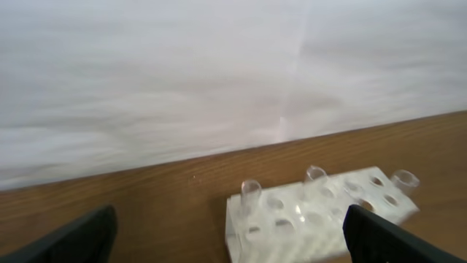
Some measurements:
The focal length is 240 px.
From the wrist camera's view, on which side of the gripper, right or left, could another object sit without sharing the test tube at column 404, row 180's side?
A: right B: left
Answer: B
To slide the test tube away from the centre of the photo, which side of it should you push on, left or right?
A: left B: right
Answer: A
